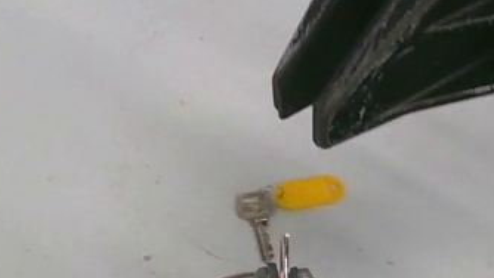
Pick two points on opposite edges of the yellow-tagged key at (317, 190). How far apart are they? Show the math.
True span ≈ 4.8 cm
Edge pixels: (275, 198), (344, 186)
Span in the image = √((344 − 275)² + (198 − 186)²) = 70 px
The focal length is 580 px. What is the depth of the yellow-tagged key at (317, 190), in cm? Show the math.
Depth = focal length × true span / span in the image = 580 × 4.8 / 70 = 39.8 cm
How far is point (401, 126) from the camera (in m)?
0.431
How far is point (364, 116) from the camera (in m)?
0.150
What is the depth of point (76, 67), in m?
0.427
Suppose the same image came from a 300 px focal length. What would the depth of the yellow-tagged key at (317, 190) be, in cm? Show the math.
Depth = focal length × true span / span in the image = 300 × 4.8 / 70 = 20.6 cm
